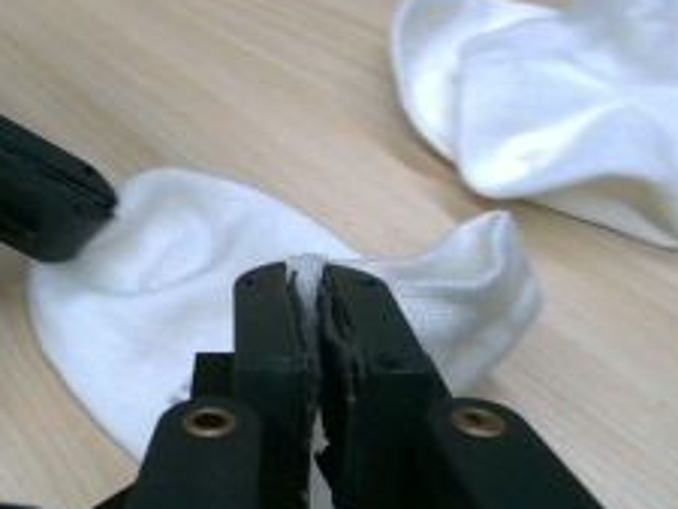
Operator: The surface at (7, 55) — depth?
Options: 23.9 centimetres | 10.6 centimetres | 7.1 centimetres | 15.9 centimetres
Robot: 23.9 centimetres
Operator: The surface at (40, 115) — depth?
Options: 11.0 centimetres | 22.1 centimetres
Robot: 22.1 centimetres
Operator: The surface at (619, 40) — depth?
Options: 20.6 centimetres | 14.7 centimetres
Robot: 20.6 centimetres
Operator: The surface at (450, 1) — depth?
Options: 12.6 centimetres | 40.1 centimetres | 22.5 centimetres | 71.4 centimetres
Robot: 22.5 centimetres
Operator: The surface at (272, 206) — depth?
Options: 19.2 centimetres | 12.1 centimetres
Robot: 19.2 centimetres
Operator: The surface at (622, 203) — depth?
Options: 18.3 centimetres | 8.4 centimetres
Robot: 18.3 centimetres
